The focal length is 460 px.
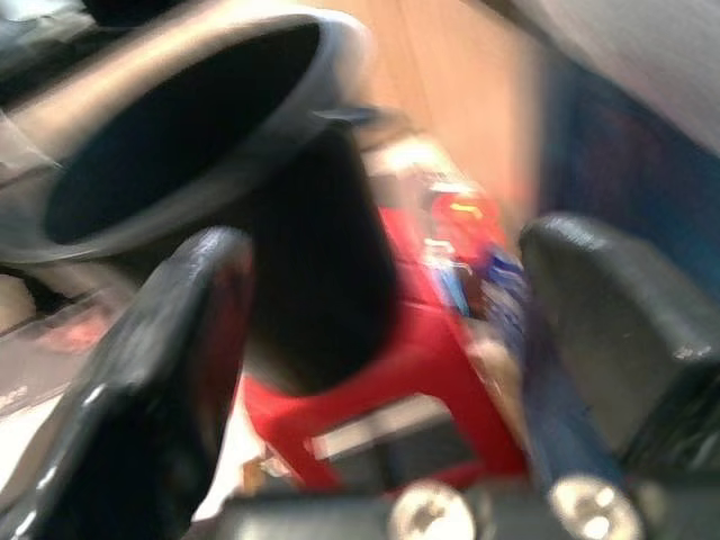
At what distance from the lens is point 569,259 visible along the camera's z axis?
0.083 metres

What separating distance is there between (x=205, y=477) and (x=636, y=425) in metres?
0.065

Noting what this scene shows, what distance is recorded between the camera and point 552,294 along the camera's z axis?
0.091 m

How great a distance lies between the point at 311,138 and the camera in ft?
0.848

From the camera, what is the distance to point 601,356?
2.95 inches

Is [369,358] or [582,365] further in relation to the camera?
[369,358]

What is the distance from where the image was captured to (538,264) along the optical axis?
3.77 inches

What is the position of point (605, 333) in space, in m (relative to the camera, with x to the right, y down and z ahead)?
(0.039, 0.011, 0.073)

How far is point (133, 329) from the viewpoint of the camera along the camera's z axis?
61 millimetres

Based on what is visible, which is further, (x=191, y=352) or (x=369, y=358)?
(x=369, y=358)

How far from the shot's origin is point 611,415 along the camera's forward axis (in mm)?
74

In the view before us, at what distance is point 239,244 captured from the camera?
8.6cm

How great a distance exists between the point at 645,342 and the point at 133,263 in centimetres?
25.9

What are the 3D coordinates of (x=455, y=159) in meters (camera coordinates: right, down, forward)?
(0.257, -0.291, 1.252)

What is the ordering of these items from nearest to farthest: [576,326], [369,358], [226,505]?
1. [226,505]
2. [576,326]
3. [369,358]

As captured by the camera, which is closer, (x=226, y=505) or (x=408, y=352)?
(x=226, y=505)

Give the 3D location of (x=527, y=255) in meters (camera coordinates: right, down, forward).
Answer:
(0.037, -0.002, 0.101)

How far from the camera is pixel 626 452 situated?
0.231 feet

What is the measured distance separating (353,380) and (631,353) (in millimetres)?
386

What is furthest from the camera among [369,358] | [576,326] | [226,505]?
[369,358]

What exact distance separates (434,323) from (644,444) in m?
0.409

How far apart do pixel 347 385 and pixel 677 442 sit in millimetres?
391

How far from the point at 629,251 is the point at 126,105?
0.510m
